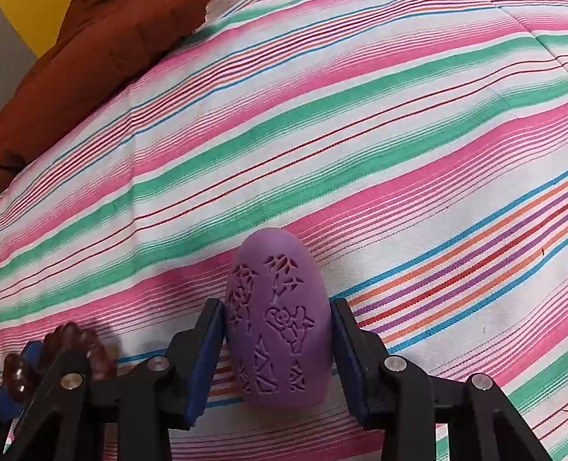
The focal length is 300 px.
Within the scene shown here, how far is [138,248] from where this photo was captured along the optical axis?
156 mm

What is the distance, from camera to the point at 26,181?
220 millimetres

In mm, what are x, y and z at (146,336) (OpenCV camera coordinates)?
(-71, 55, 137)

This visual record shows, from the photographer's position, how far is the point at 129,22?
0.533ft

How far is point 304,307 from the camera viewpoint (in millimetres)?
104

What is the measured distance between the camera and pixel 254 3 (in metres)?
0.212

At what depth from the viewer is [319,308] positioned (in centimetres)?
10.6

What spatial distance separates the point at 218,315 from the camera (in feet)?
0.350

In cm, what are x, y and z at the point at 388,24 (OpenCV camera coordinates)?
(7.5, -14.5, 16.7)

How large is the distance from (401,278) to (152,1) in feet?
0.811

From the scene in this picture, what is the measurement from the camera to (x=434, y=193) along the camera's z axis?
125mm

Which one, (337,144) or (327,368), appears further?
(337,144)

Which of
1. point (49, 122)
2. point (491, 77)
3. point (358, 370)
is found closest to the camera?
point (358, 370)

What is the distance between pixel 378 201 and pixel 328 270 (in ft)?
0.127

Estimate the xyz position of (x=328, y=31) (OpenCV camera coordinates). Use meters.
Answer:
(0.032, -0.140, 0.177)

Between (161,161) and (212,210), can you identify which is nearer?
(212,210)

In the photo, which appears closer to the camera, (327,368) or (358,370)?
(358,370)

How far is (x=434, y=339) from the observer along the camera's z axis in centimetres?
10.6

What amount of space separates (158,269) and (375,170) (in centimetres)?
12.1

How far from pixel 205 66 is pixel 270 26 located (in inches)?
2.39

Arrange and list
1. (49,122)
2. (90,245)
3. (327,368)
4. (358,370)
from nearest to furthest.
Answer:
(358,370) < (327,368) < (90,245) < (49,122)

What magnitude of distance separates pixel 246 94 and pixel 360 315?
0.143 metres
